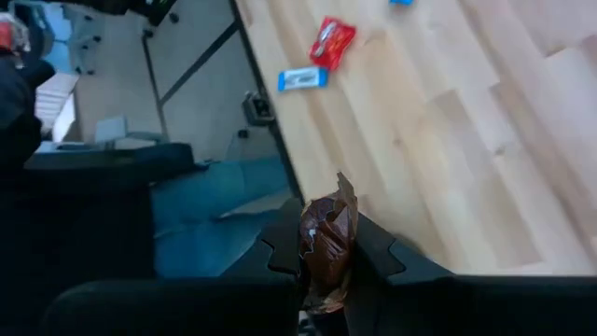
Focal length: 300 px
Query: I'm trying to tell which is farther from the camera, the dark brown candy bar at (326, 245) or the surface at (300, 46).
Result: Looks like the surface at (300, 46).
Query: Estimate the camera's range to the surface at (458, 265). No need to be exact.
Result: Roughly 37 cm.
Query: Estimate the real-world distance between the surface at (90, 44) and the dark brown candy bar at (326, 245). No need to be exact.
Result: Close to 430 cm.
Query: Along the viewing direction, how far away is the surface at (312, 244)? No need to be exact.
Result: 8 cm.
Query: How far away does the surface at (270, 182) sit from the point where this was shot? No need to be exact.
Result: Close to 110 cm.
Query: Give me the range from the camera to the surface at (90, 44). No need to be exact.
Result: Looks like 340 cm.
